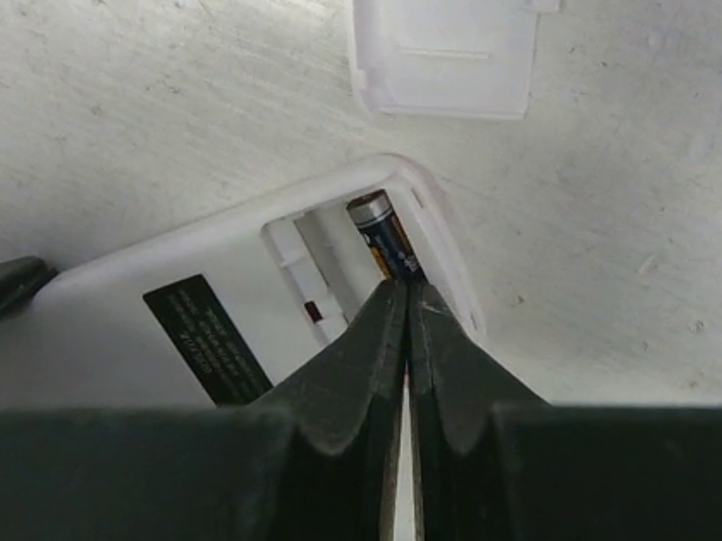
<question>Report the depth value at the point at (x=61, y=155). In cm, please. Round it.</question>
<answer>16</answer>
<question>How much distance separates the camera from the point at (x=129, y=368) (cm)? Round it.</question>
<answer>17</answer>
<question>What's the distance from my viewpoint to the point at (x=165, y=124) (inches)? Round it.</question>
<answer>6</answer>
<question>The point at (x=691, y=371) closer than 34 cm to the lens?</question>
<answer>yes</answer>
